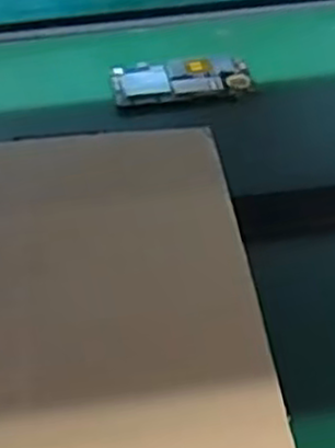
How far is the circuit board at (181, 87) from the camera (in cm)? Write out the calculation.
Edges: (112, 89), (250, 73)
Physical span ≈ 12.4 cm
Span in pixels = sqrt((250 - 112)^2 + (89 - 73)^2) = 139 px
Focal length ≈ 790 px
Distance = focal length * physical span / span in pixels = 790 * 12.4 / 139 = 70.5 cm
